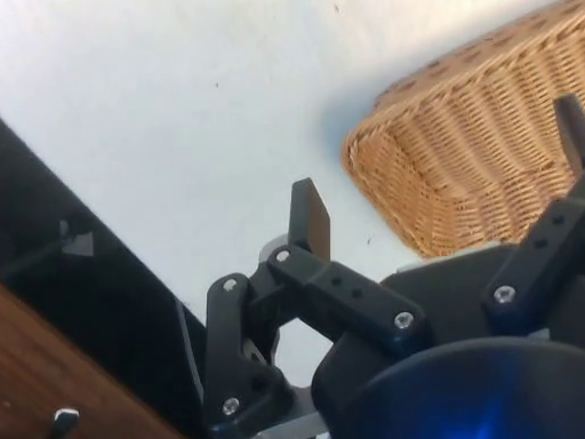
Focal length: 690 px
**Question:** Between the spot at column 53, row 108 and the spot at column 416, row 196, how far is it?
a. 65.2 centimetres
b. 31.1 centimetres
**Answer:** b

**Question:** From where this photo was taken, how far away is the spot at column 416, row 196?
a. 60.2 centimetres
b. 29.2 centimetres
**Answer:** a

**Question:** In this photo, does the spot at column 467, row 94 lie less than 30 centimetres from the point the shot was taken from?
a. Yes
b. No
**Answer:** b

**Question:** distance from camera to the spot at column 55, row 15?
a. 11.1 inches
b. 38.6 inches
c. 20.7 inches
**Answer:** c

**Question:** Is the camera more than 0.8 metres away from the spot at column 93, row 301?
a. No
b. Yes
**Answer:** b

